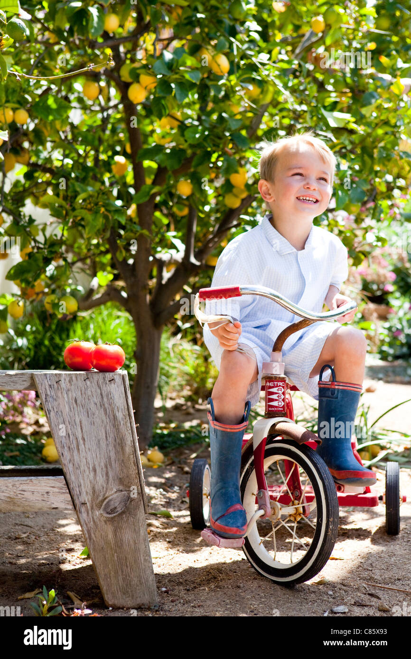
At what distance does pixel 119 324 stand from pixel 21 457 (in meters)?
1.57

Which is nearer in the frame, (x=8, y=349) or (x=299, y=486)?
(x=299, y=486)

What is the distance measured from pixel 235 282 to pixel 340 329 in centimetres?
36

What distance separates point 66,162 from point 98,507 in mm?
1807

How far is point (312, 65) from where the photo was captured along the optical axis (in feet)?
11.1

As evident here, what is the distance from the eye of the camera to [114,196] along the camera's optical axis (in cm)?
278

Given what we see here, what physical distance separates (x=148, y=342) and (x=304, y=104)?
1419 mm

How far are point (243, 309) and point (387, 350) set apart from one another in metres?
4.82

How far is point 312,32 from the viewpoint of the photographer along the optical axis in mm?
3023

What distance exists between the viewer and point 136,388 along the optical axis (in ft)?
11.3

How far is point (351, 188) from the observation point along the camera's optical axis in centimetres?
270

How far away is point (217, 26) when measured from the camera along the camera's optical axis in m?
2.43

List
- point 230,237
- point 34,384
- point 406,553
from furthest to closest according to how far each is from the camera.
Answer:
point 230,237
point 406,553
point 34,384

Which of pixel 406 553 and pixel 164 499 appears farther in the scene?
pixel 164 499

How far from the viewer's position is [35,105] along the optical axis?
231 cm

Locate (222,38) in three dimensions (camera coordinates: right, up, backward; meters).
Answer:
(0.06, 1.03, -2.26)

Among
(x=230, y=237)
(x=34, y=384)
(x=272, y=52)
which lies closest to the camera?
(x=34, y=384)

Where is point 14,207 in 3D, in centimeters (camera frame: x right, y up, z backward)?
(-86, 55, -288)

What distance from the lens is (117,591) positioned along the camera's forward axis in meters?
1.74

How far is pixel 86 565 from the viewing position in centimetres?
207

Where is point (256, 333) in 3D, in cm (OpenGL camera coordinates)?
(16, -1, -204)

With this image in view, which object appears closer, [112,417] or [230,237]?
[112,417]

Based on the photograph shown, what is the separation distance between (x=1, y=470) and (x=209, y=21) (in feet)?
5.83
